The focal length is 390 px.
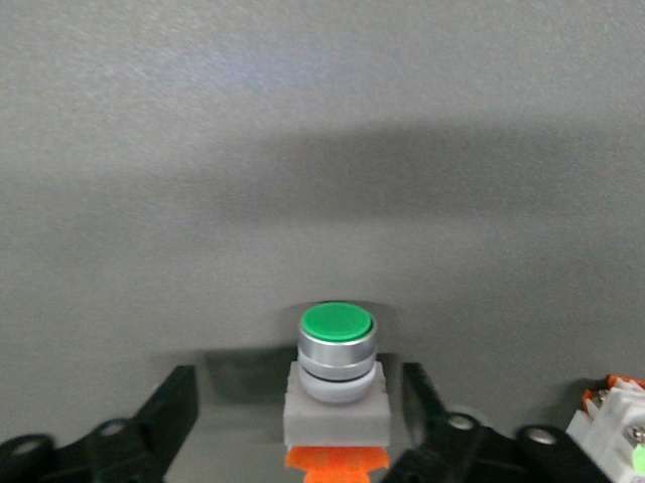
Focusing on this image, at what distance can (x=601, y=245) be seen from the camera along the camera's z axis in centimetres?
14.1

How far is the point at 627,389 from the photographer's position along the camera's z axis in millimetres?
152

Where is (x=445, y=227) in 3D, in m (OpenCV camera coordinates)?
(0.043, -0.006, 0.139)

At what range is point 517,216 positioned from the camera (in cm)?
13.8

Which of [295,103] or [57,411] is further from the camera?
[57,411]

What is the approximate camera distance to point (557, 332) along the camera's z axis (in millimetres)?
153

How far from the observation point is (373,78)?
0.403 feet

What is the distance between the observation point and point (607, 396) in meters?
0.152

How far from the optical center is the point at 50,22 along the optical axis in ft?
0.387

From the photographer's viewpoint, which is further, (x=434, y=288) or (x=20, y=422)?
(x=20, y=422)

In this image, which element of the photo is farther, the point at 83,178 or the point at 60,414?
the point at 60,414

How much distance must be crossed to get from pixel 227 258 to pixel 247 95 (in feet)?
0.188

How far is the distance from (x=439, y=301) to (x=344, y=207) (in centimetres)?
5.2

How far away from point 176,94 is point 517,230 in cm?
12.5

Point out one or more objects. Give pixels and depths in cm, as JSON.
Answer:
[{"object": "green button", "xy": [337, 363], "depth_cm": 12.9}]

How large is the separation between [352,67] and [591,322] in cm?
13.2

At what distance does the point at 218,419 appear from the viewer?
169 millimetres

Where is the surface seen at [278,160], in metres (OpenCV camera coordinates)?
(-0.016, -0.029, 0.132)
